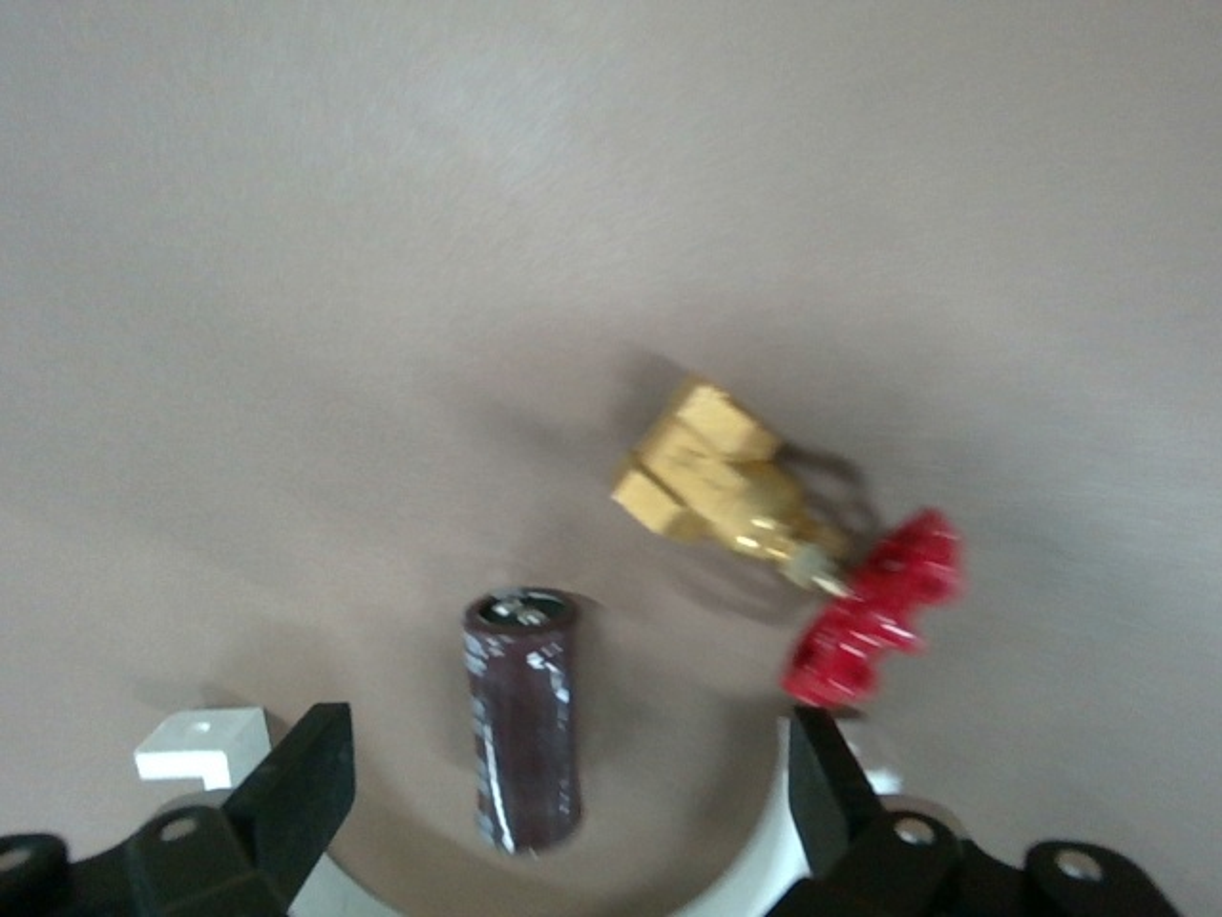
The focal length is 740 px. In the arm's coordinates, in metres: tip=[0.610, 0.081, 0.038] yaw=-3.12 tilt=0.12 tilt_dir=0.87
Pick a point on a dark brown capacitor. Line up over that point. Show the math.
Dark brown capacitor: at (520, 629)
Spot straight below the gripper: (591, 665)
Gap right in the picture: about -0.015 m
Gap up in the picture: about 0.019 m
Picture right, in the arm's axes = (cos(yaw), sin(yaw)) = (cos(-3.12), sin(-3.12)) = (-1.000, -0.022)
Picture up, in the arm's axes = (-sin(yaw), cos(yaw)) = (0.022, -1.000)
Move = gap right * picture right + gap up * picture up = -0.015 * (-1.000, -0.022) + 0.019 * (0.022, -1.000) = (0.015, -0.019) m
Goal = tip + move = (0.610, 0.081) + (0.015, -0.019) = (0.625, 0.062) m
Distance to move = sqrt(0.015^2 + (-0.019)^2) = 0.024 m
Lined up already (within 0.02 m)? 0.024 >= 0.02, so no
